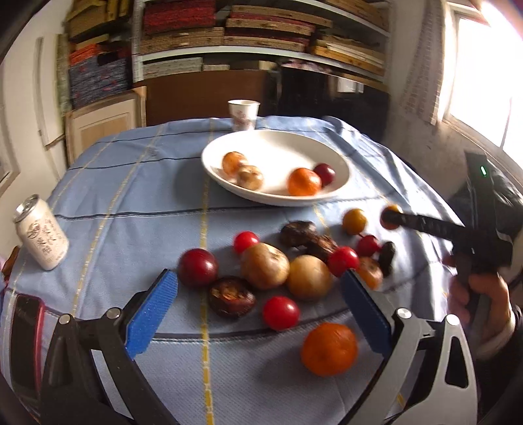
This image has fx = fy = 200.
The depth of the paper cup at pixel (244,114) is 45.8 cm.
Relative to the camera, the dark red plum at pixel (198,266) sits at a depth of 16.6 cm.
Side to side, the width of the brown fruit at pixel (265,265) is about 4.7 cm.
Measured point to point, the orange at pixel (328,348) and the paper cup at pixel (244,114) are 49.6 cm apart.
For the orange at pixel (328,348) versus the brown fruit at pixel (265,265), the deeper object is the brown fruit.
